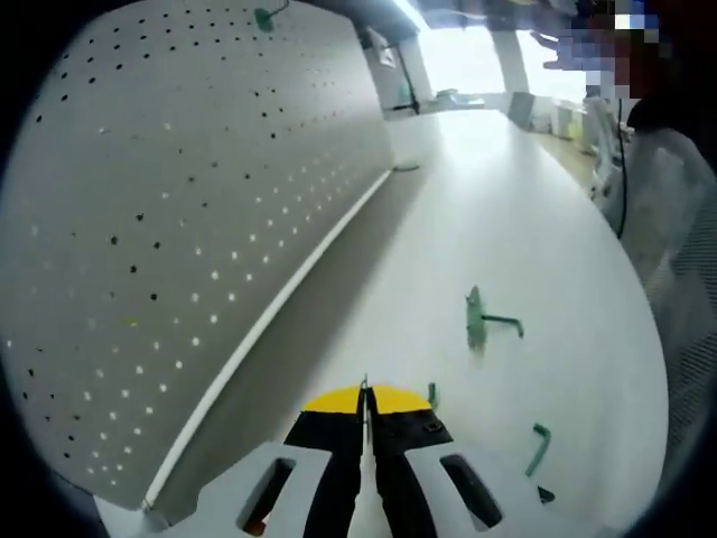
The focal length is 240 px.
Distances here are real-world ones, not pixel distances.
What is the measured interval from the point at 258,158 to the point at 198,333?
0.164 metres

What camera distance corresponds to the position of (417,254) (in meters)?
0.239

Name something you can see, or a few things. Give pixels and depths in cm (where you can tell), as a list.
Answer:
- white pegboard (168, 223): 12.7 cm
- small green hook (431, 396)
- flat plate (475, 322): 15.7 cm
- white table (492, 223): 24.3 cm

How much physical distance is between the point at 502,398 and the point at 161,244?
24.7cm

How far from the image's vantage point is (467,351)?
146 millimetres

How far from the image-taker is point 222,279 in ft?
0.575

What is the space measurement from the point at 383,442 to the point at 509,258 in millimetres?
202

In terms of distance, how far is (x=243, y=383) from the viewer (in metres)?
0.170

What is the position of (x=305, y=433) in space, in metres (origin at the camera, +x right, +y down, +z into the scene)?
(-0.019, 0.053, 0.066)

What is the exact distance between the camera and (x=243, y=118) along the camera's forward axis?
0.165m

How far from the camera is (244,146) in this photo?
17.4 centimetres

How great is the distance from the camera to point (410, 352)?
0.159 m

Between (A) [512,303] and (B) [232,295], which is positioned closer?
(A) [512,303]

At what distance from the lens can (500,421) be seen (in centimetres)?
10.2

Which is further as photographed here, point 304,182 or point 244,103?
point 304,182

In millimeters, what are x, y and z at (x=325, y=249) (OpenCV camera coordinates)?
(-46, -31, 294)

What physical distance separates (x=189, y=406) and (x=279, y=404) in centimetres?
8.7

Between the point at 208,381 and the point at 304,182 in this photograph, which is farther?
the point at 304,182
